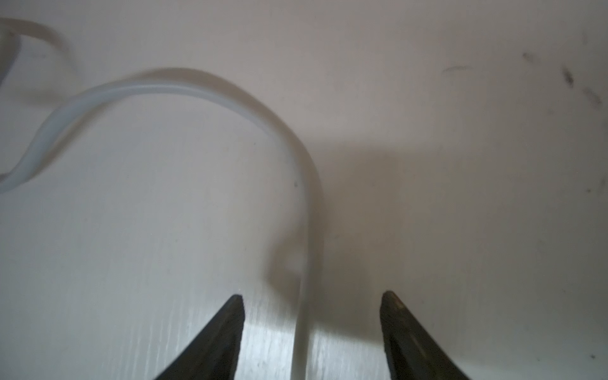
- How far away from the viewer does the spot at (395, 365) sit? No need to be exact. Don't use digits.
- eight centimetres
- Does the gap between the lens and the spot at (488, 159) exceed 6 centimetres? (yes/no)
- yes
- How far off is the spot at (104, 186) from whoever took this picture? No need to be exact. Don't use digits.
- twelve centimetres
